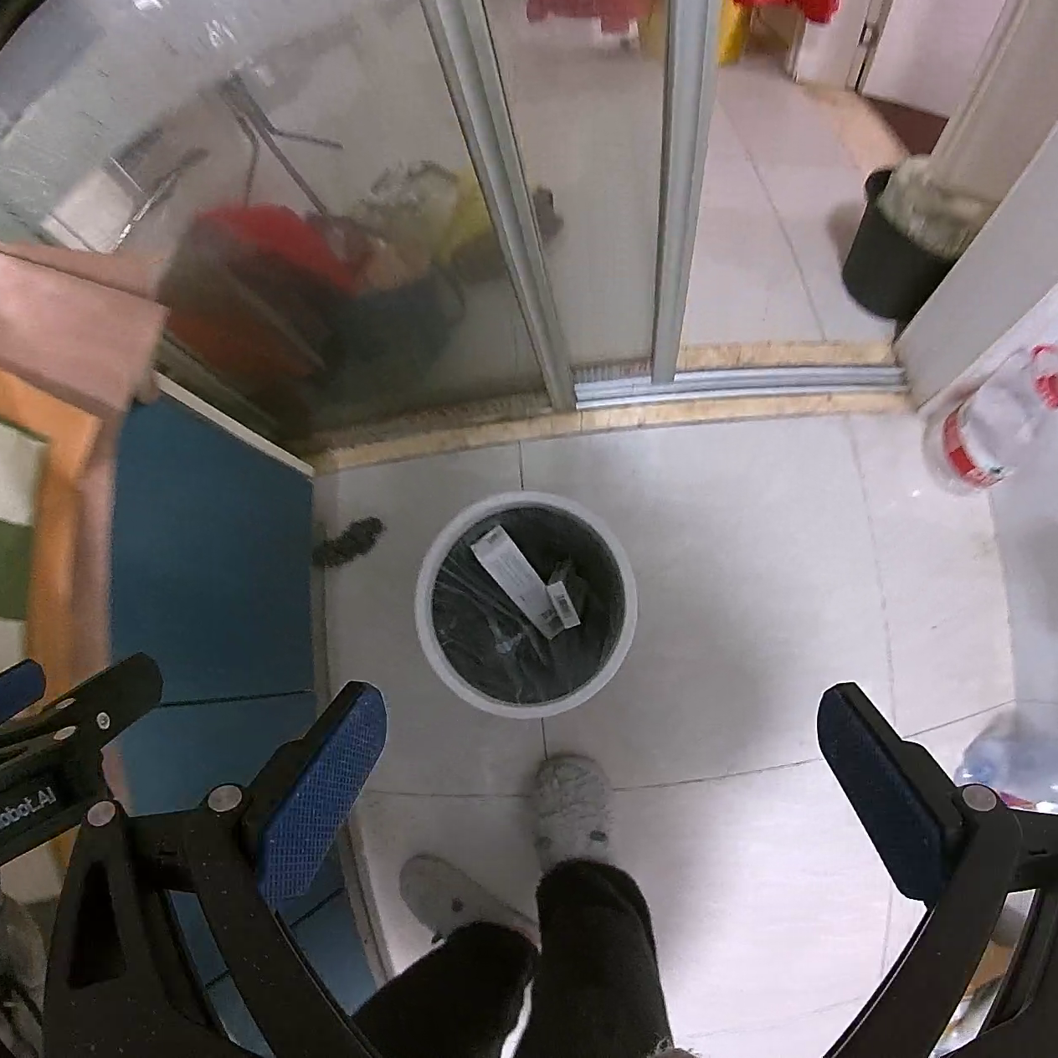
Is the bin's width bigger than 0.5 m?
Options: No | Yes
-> No
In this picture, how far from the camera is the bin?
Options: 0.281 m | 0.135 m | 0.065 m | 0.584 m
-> 0.584 m
